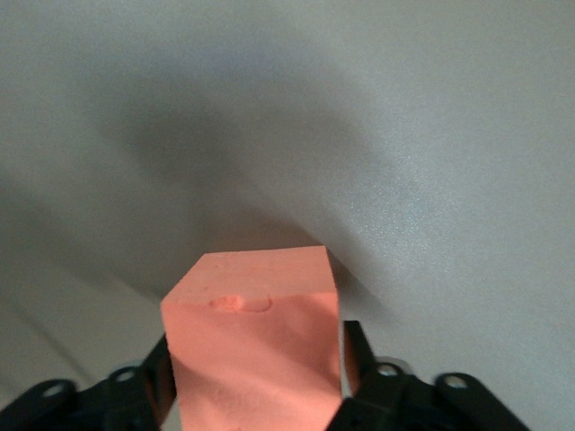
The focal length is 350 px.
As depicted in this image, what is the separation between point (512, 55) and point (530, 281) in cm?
10.9

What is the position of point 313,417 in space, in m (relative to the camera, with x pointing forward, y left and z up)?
(0.129, -0.009, -0.075)

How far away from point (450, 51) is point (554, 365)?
16.8 cm

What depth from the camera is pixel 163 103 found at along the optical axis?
0.546 feet

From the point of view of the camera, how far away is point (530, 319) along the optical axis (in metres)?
0.176

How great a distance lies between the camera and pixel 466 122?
16.2cm

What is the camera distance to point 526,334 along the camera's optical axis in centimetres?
17.8

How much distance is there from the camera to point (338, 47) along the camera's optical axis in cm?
15.8

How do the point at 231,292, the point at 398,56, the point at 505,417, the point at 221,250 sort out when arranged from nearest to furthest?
the point at 505,417, the point at 231,292, the point at 398,56, the point at 221,250

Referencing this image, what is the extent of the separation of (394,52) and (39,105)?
173 millimetres

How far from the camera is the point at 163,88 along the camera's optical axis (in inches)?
6.51

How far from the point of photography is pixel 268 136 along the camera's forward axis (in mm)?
167

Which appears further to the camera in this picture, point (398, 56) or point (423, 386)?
point (398, 56)

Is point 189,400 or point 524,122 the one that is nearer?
point 189,400

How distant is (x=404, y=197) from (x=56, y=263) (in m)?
0.185

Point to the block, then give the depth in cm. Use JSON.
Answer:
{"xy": [252, 351], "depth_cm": 12.3}

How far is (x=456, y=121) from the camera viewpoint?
0.531ft

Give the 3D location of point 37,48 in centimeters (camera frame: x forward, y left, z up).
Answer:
(16.5, 12.1, 8.1)
